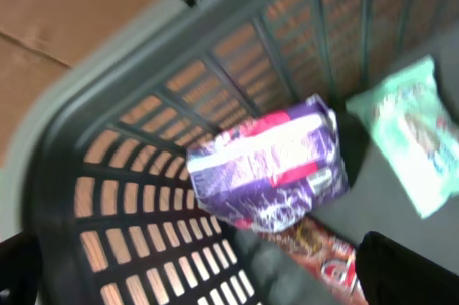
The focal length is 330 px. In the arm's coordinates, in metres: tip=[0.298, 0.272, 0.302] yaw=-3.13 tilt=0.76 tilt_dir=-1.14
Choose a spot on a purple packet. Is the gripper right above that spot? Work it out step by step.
Purple packet: pixel (268, 170)
Spot straight below the gripper: (281, 222)
Offset right in the picture ~ -0.002 m
Offset up in the picture ~ 0.040 m
Picture right, in the arm's axes = (cos(yaw), sin(yaw)) = (cos(-3.13), sin(-3.13)) = (-1.000, -0.012)
Picture up, in the arm's axes = (-sin(yaw), cos(yaw)) = (0.012, -1.000)
Move = offset right * picture right + offset up * picture up = -0.002 * (-1.000, -0.012) + 0.040 * (0.012, -1.000) = (0.002, -0.040) m
Goal = tip + move = (0.298, 0.272) + (0.002, -0.040) = (0.300, 0.232) m
Length of the move = sqrt(0.002**2 + (-0.040)**2) = 0.040 m
Lined up (within 0.02 m)? 0.040 >= 0.02, so no
